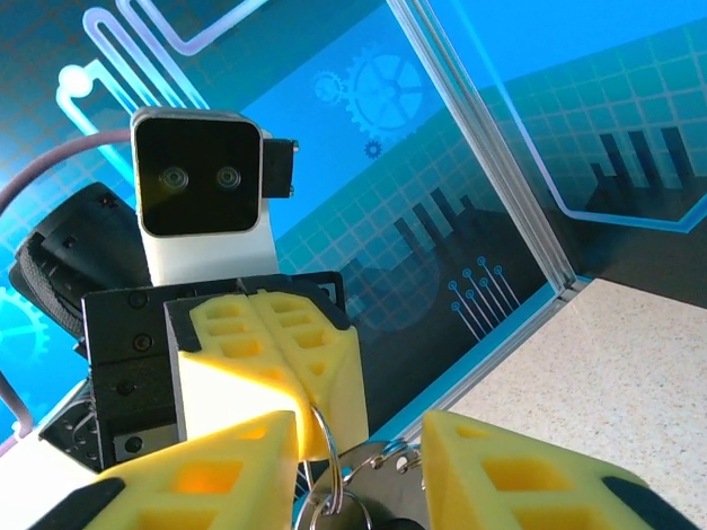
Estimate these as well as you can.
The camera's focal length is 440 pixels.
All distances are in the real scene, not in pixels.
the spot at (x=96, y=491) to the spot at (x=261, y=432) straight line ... 1 in
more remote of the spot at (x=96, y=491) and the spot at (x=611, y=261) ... the spot at (x=611, y=261)
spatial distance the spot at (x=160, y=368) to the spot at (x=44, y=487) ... 8 in
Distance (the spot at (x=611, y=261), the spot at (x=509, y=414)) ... 12 in
